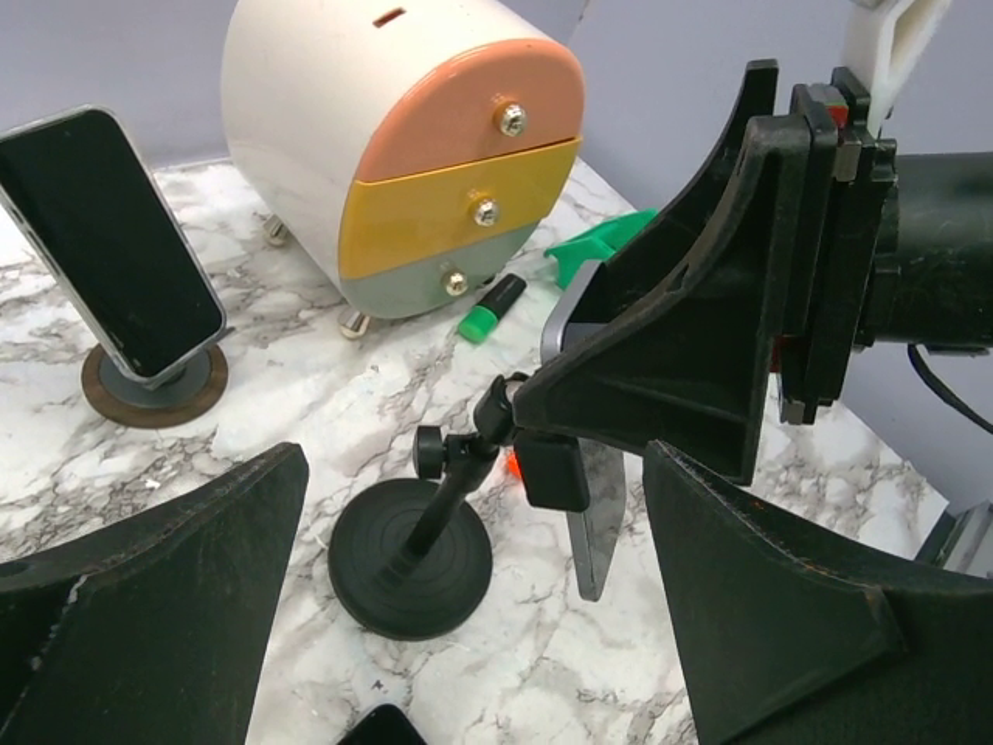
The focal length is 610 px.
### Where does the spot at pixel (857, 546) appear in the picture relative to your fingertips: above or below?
below

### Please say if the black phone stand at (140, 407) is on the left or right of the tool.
left

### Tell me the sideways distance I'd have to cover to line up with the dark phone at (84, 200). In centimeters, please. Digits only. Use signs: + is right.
-22.1

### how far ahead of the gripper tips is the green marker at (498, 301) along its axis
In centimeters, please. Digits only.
35.4

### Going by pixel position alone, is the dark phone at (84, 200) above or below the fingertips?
above

